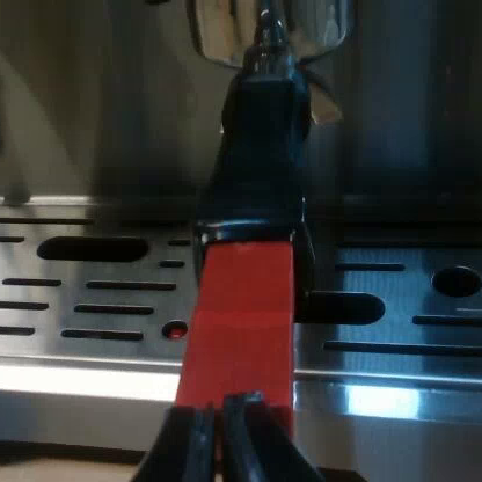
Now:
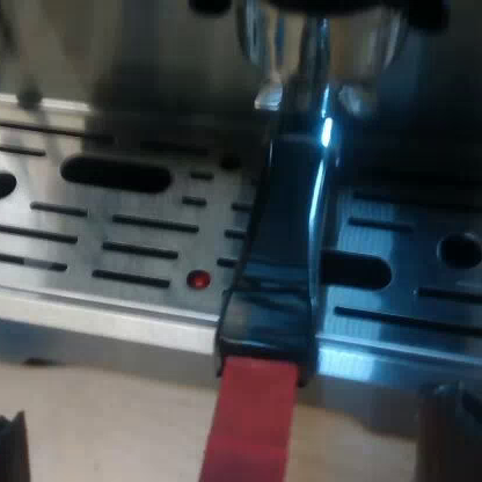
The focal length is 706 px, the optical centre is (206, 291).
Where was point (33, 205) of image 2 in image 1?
[5, 281]
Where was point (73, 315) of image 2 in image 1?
[37, 375]
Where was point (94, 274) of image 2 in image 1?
[63, 334]
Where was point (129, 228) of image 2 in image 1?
[103, 292]
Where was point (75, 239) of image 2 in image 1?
[46, 305]
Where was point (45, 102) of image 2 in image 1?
[32, 200]
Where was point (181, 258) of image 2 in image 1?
[156, 313]
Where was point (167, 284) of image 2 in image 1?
[140, 337]
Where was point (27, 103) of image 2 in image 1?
[13, 202]
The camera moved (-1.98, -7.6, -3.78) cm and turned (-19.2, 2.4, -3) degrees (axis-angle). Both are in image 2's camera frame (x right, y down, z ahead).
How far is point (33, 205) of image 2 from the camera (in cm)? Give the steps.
Match in image 1: (5, 281)
Lens distortion: small
Without the rotation = (5, 281) rotated by (19.2, -2.4, 3) degrees = (-35, 19)
Shift in y = 19 − 205 = -186 px
Pixels from centre = 19 − 291 = -272 px
Depth = (focal length × move down − pixels from centre × move ahead) ÷ shift = (706 × (-7.6) − (-272) × (-3.78)) ÷ (-186) = (-5365.6 − 1028.16) ÷ (-186) = -6393.76 ÷ (-186) = 34.4 cm
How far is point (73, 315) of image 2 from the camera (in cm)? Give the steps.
Match in image 1: (37, 375)
Lens distortion: small
Without the rotation = (37, 375) rotated by (19.2, -2.4, 3) degrees = (4, 125)
Shift in y = 125 − 315 = -190 px
Pixels from centre = 125 − 291 = -166 px
Depth = (focal length × move down − pixels from centre × move ahead) ÷ shift = (706 × (-7.6) − (-166) × (-3.78)) ÷ (-190) = (-5365.6 − 627.48) ÷ (-190) = -5993.08 ÷ (-190) = 31.5 cm
